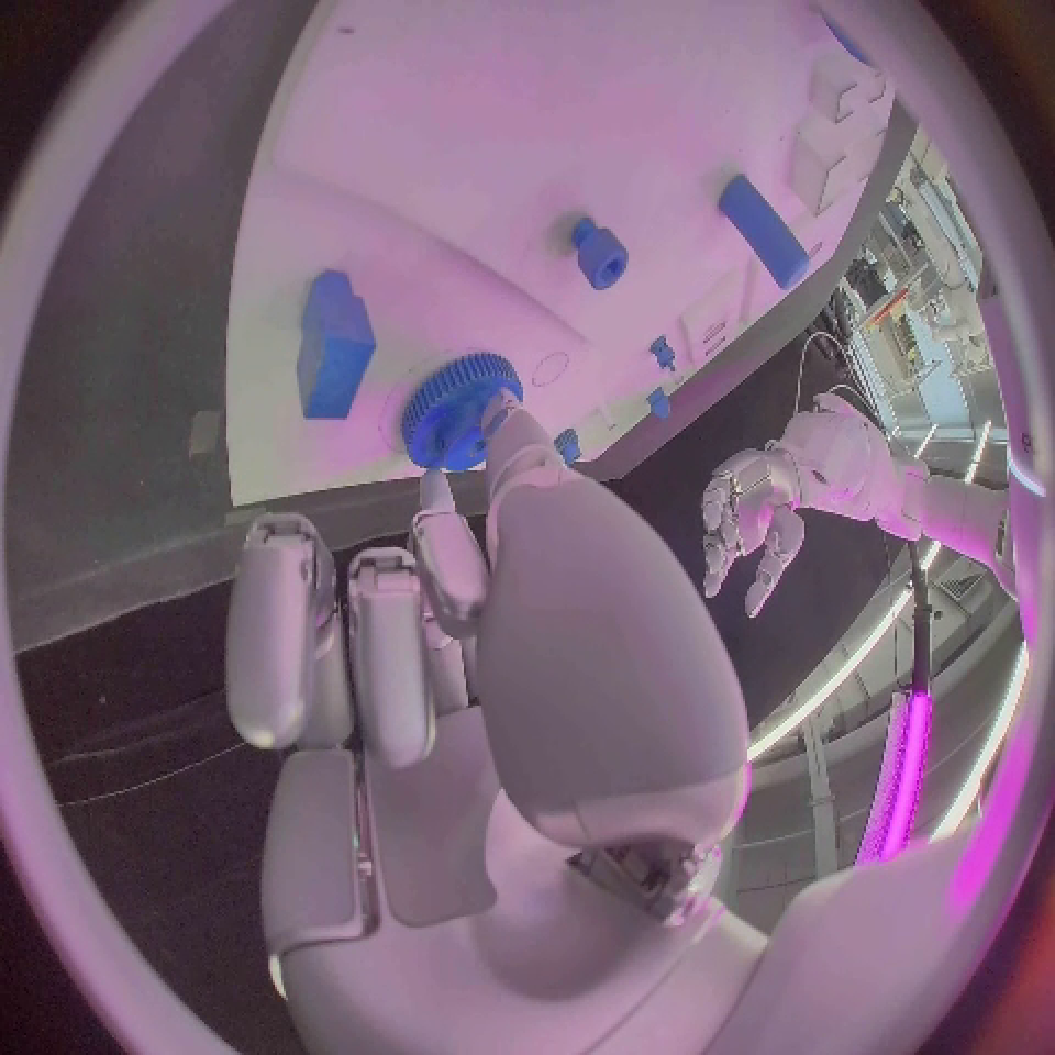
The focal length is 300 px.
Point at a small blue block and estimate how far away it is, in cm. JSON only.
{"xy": [339, 341], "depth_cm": 5.1}
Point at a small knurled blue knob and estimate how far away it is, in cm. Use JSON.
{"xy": [603, 258], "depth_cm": 6.6}
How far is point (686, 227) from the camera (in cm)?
8.3
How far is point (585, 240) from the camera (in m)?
0.07
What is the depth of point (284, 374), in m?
0.07
